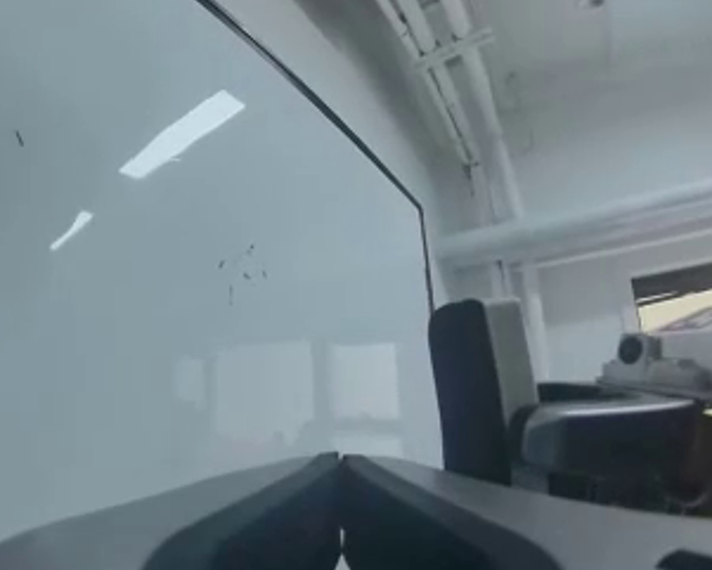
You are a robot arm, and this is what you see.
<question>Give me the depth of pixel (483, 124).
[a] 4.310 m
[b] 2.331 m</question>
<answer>b</answer>
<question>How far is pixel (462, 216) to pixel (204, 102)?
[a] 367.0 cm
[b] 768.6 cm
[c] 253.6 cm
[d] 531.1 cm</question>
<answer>c</answer>
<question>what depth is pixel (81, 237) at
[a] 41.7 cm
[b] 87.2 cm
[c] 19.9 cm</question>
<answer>c</answer>
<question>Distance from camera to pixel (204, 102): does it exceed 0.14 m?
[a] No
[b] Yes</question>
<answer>b</answer>
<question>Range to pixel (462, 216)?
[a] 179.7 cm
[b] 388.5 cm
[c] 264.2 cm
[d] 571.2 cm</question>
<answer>c</answer>
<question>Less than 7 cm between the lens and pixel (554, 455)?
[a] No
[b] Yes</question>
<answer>a</answer>
